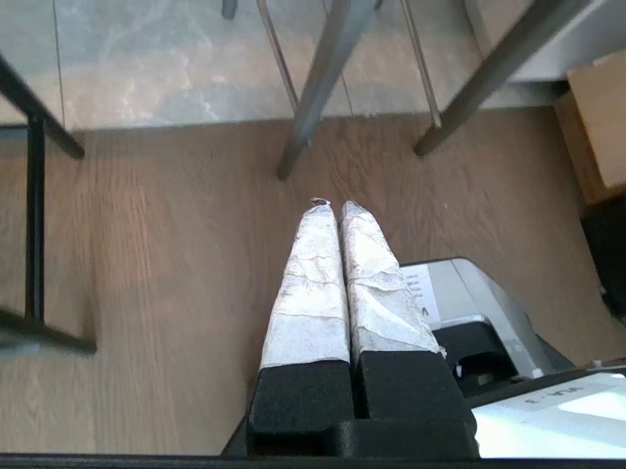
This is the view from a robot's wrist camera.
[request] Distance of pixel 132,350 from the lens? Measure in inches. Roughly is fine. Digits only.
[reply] 29
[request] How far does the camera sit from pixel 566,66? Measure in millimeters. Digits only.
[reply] 1047
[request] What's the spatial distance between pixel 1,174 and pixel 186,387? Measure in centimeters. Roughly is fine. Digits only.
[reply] 52
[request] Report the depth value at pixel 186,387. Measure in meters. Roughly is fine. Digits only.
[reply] 0.76
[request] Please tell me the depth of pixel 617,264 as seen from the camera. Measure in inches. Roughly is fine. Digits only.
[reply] 40
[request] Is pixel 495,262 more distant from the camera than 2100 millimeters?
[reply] no
